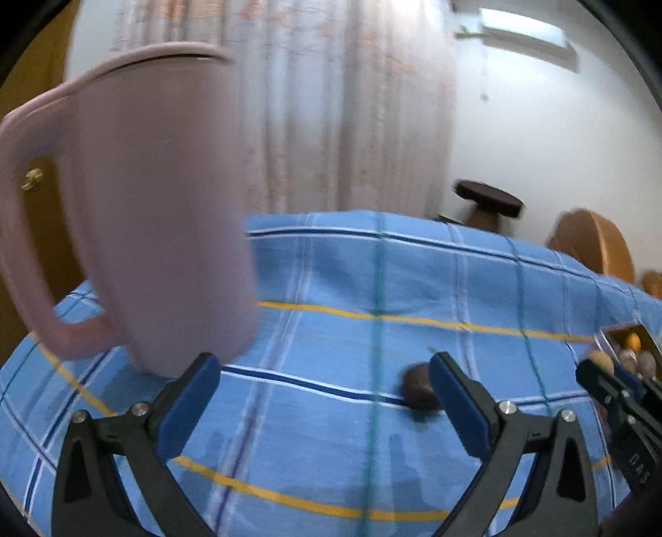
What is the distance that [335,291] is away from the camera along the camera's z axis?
23.7 cm

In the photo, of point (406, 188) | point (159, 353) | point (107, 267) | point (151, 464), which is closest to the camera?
point (151, 464)

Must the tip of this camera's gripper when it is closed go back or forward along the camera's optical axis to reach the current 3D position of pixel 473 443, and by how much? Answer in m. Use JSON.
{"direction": "back", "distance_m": 0.069}

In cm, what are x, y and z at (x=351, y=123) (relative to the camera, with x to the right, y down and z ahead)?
(13.1, -74.8, 101.7)

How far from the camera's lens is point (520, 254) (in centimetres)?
21.9

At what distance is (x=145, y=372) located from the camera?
15.9 centimetres

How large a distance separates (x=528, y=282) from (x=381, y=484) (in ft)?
0.794

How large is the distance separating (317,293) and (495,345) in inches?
6.98

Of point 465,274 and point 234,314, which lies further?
point 465,274

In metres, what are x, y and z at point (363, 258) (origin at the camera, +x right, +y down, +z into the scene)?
(0.038, -0.022, 0.237)

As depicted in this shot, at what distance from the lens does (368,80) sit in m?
0.880

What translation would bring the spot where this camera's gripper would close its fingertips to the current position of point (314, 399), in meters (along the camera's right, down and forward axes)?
(-0.006, 0.043, 0.024)

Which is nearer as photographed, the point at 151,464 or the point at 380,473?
the point at 151,464

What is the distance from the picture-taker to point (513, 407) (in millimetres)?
60

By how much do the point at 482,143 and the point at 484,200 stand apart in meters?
0.772

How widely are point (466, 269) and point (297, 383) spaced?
189 mm

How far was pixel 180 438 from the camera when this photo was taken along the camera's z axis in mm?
65

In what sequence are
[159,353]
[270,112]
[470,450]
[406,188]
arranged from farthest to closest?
[406,188]
[270,112]
[159,353]
[470,450]

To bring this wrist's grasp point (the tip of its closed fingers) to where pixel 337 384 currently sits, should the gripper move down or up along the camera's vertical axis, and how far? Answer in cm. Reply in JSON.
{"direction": "down", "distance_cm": 3.6}

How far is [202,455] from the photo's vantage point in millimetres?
115

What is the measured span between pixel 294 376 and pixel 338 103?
44.86 inches

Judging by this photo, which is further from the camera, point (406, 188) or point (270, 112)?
point (406, 188)

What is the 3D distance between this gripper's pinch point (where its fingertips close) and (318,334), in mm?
74

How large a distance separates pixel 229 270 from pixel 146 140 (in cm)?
9.9

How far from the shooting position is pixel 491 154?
173.1 centimetres

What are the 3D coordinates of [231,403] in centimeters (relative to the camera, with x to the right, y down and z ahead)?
(-6.2, 8.2, 15.0)

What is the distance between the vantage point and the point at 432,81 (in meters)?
1.331
